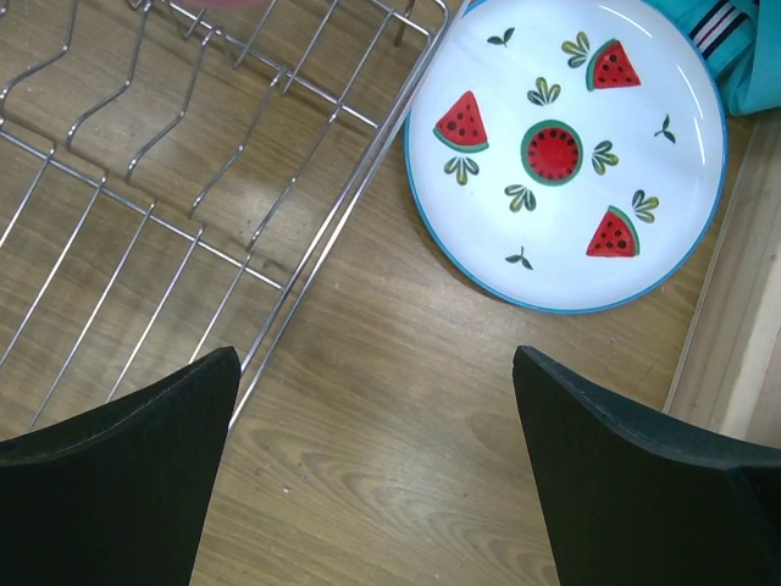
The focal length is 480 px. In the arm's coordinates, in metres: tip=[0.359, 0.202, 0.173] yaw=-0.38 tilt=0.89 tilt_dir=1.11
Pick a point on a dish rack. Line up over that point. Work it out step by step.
Dish rack: pixel (190, 153)
Where the gripper would land: (361, 330)
Error right in the picture ≈ -0.103 m
Error up in the picture ≈ 0.110 m
Picture right, in the arm's axes = (cos(yaw), sin(yaw)) = (cos(-0.38), sin(-0.38)) = (0.929, -0.371)
Picture up, in the arm's axes = (-sin(yaw), cos(yaw)) = (0.371, 0.929)
Move = error right × picture right + error up × picture up = -0.103 × (0.929, -0.371) + 0.110 × (0.371, 0.929) = (-0.055, 0.140) m
Goal = tip + move = (0.359, 0.202) + (-0.055, 0.140) = (0.304, 0.342) m
Distance to move = √((-0.055)² + 0.140²) = 0.150 m
Already lined up (within 0.02 m)? 0.150 ≥ 0.02, so no
